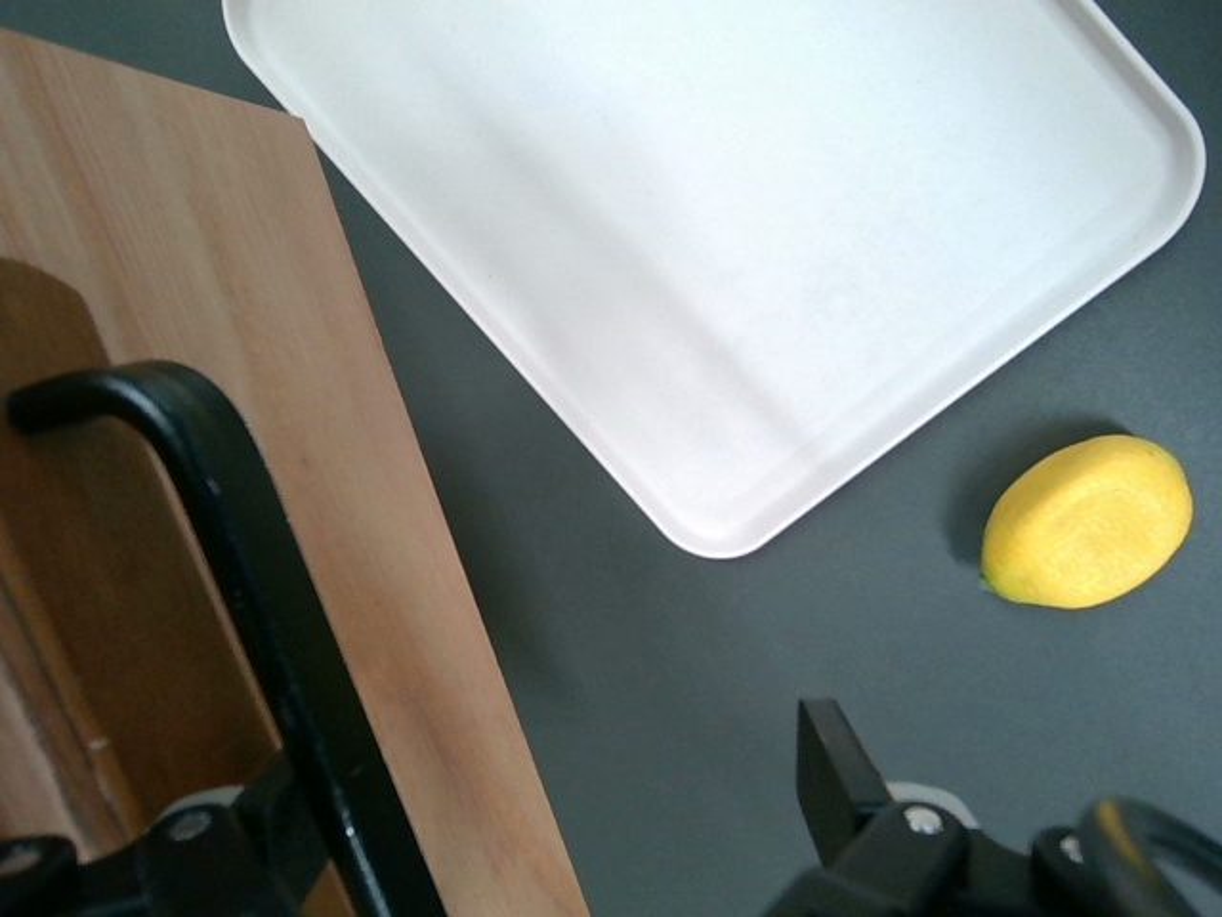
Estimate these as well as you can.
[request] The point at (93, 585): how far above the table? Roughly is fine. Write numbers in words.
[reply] Twenty-six centimetres
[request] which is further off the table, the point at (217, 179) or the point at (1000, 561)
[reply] The point at (217, 179)
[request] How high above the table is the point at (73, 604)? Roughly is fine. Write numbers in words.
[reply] Twenty-six centimetres
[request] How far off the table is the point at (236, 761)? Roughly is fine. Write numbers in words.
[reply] Twenty-five centimetres
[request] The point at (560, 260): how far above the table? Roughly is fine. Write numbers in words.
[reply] Zero centimetres
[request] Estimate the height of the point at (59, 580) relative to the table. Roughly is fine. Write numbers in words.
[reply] Twenty-six centimetres
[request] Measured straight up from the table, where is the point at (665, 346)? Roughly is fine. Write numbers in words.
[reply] Zero centimetres
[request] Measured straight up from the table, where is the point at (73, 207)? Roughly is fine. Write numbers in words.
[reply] Twenty-three centimetres
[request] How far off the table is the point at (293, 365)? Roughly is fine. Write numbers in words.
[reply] Twenty centimetres
